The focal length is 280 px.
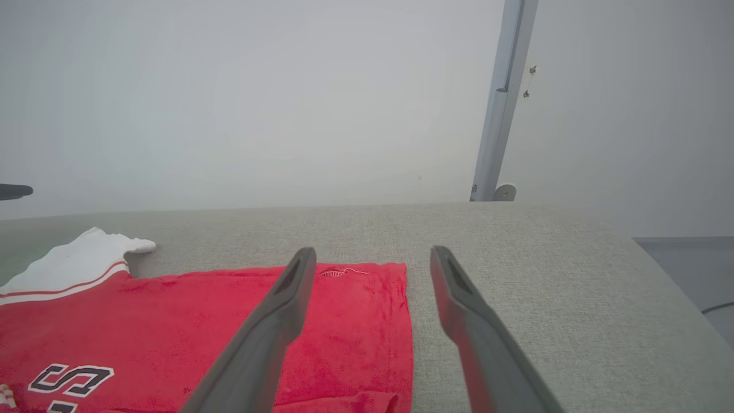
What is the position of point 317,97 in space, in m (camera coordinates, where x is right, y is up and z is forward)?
(-0.082, 0.183, 0.481)

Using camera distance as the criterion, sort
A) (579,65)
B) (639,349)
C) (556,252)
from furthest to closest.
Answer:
(579,65), (556,252), (639,349)

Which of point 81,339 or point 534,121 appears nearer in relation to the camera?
point 81,339

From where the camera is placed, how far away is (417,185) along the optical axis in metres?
0.58

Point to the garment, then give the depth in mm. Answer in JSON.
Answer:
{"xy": [172, 327], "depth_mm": 241}

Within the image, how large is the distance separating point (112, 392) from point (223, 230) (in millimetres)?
198

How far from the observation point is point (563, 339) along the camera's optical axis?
22.0 centimetres

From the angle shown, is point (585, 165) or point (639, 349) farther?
point (585, 165)

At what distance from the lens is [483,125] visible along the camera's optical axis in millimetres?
524

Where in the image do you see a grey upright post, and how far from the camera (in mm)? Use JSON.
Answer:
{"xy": [502, 103], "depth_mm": 510}

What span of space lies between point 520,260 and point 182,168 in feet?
1.98

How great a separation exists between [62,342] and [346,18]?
1.638 feet

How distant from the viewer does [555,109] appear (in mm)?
520

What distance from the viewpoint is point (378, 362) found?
209mm

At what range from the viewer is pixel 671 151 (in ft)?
1.84

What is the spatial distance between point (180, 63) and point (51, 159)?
370 millimetres

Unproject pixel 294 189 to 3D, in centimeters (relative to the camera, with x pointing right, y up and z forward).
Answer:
(-14.8, 3.2, 58.4)

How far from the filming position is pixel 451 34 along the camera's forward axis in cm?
42.7

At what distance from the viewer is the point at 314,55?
44.2 centimetres
